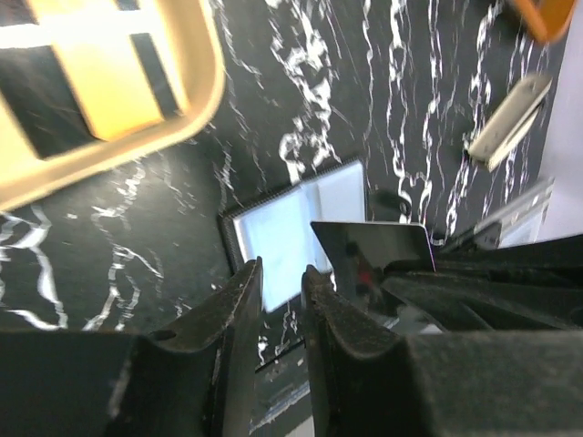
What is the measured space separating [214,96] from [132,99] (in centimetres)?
4.5

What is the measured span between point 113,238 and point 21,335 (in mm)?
217

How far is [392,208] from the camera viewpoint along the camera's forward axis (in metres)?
0.40

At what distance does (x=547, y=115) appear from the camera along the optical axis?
0.58 m

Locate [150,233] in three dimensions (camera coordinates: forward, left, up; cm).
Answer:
(24.6, 9.3, -0.9)

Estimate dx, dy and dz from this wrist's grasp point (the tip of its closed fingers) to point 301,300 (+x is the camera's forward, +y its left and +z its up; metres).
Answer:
(0.212, -0.018, -0.062)

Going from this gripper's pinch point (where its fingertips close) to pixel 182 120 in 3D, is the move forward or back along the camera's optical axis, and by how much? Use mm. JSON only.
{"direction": "forward", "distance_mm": 58}

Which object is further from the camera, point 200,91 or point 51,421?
point 200,91

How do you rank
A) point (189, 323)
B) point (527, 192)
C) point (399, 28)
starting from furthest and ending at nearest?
point (527, 192) → point (399, 28) → point (189, 323)

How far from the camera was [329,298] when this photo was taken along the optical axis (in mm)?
99

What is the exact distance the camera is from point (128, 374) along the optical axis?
0.03m

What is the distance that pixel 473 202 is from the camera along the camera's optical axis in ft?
1.70

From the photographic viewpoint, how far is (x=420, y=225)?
15.4 centimetres

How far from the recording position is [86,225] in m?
0.22

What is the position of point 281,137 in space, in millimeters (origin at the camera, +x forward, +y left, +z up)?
(286, 2, 66)

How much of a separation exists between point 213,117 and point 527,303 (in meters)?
0.21

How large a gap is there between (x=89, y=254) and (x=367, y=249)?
0.17 m

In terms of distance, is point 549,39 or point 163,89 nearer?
point 163,89

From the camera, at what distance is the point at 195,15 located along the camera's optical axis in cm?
18.6

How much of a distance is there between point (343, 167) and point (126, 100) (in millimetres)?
199

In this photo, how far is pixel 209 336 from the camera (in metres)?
0.07

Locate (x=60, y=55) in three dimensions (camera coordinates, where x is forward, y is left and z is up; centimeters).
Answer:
(17.7, 11.3, 8.3)

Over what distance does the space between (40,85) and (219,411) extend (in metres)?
0.20

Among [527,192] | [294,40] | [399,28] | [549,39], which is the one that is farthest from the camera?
[527,192]

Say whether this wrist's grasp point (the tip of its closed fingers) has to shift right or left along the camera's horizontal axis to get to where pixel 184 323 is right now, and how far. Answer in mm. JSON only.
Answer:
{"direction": "left", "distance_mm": 21}

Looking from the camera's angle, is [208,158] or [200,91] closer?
[200,91]

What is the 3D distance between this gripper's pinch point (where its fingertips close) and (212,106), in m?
0.10
